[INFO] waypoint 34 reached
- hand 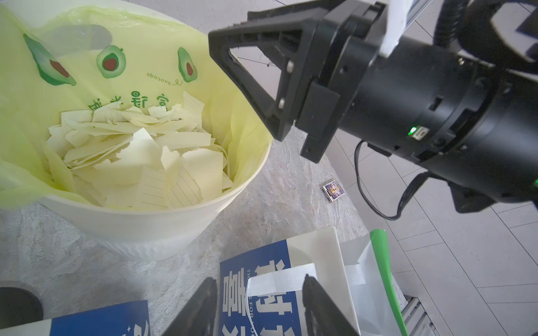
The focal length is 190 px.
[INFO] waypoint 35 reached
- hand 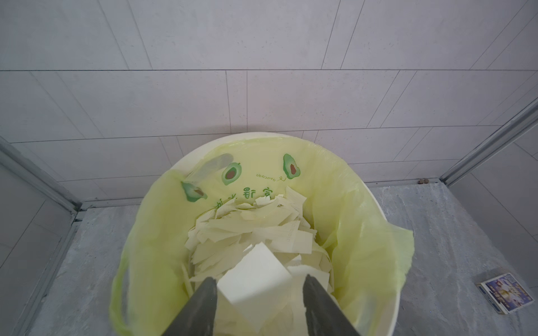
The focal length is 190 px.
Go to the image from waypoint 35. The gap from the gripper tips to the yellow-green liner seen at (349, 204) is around 171 mm.
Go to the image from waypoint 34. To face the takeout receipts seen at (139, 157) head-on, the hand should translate 145 mm to the left and 6 mm up.
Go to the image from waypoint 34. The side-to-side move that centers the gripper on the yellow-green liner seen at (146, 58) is 165 mm to the left.
